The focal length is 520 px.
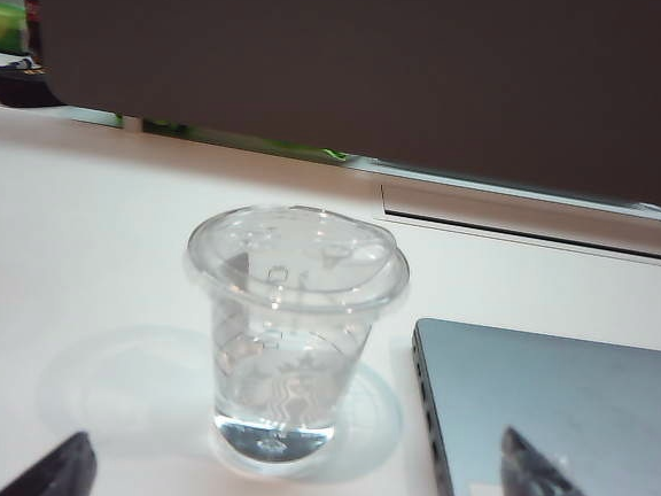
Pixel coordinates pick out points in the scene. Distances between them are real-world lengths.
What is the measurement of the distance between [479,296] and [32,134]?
0.516m

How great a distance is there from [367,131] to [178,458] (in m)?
0.479

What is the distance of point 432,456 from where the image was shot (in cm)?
27.3

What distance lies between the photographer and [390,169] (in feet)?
2.297

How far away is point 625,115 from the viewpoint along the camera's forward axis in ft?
2.013

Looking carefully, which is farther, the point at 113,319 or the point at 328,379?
the point at 113,319

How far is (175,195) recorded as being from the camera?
513mm

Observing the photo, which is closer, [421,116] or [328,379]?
[328,379]

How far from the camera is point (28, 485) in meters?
0.082

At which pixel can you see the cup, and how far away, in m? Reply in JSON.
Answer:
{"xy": [294, 332], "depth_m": 0.202}

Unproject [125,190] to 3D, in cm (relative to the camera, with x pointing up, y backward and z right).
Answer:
(5.6, -50.6, -19.6)

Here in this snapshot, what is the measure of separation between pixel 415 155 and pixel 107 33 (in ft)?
1.279

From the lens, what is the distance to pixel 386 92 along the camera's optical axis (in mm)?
619

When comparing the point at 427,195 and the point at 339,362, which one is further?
the point at 427,195

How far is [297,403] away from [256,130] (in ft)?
1.587

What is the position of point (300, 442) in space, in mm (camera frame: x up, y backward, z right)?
(-91, -247, -14)

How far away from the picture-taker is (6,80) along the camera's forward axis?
67.0 cm

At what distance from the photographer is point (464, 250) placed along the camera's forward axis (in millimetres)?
507
